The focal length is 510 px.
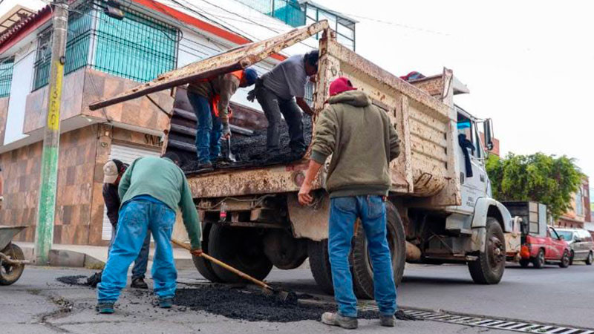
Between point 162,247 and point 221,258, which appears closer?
point 162,247

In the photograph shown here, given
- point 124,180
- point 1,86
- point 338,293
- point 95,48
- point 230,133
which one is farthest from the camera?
point 1,86

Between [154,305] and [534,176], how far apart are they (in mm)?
22072

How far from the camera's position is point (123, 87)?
1214 centimetres

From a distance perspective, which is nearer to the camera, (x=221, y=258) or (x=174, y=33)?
(x=221, y=258)

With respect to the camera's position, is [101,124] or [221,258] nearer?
[221,258]

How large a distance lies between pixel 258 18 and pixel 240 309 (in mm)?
13369

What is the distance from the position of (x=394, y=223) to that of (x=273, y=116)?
179 centimetres

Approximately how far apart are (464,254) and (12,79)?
14.4 metres

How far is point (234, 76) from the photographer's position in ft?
19.7

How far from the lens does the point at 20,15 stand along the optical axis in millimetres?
17438

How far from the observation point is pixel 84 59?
1196cm

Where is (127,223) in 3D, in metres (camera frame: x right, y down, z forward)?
(-1.27, 0.42, 3.85)

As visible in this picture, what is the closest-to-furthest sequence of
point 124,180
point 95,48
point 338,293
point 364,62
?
point 338,293, point 124,180, point 364,62, point 95,48

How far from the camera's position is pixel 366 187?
3.64 meters

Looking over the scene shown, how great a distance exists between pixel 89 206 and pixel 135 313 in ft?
30.1

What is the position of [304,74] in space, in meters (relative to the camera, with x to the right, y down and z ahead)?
(0.08, -1.02, 5.68)

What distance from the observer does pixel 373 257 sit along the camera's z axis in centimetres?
375

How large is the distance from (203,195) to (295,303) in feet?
5.71

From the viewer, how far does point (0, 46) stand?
52.0 feet

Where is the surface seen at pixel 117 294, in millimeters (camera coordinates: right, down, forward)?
(-1285, 912, 3682)

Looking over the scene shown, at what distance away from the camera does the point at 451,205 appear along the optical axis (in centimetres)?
647

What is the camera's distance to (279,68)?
5789 millimetres
